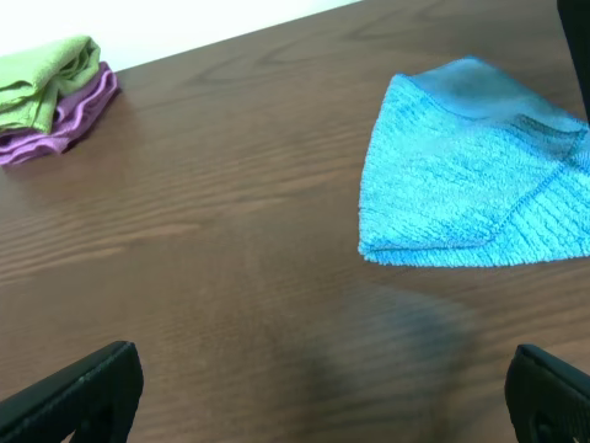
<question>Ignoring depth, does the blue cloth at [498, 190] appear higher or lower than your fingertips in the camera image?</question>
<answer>higher</answer>
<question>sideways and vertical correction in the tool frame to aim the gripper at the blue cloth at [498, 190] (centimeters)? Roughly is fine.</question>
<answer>right 13cm and down 3cm</answer>
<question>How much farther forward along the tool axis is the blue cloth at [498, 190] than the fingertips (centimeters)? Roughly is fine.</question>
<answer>19cm</answer>
